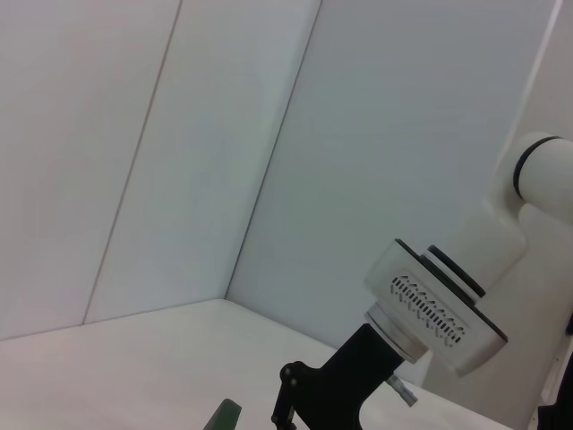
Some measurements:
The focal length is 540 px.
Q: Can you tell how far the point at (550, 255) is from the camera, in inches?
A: around 72.5 inches
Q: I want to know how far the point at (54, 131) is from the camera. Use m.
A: around 0.554 meters
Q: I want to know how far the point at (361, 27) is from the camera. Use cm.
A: around 98.5 centimeters
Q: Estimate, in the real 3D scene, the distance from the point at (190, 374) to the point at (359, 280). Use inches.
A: around 16.0 inches
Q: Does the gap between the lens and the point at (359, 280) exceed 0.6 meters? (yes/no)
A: yes
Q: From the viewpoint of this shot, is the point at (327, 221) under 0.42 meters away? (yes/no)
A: no
